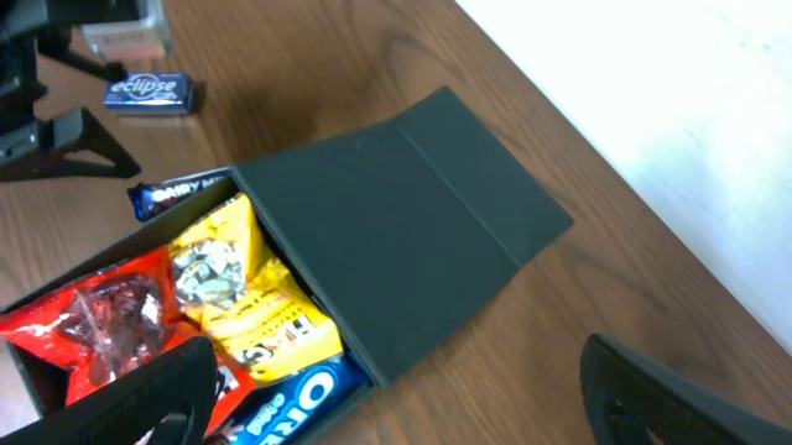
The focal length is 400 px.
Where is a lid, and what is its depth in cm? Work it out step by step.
Location: (408, 215)
Edges: (351, 133), (479, 308)
Span in the image = sqrt((479 - 351)^2 + (308 - 133)^2) = 217 px
Actual span: about 20.2 cm
Distance = focal length * actual span / span in the image = 400 * 20.2 / 217 = 37.2 cm
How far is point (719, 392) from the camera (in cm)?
35.3
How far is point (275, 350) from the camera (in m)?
0.288
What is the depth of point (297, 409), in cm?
29.2
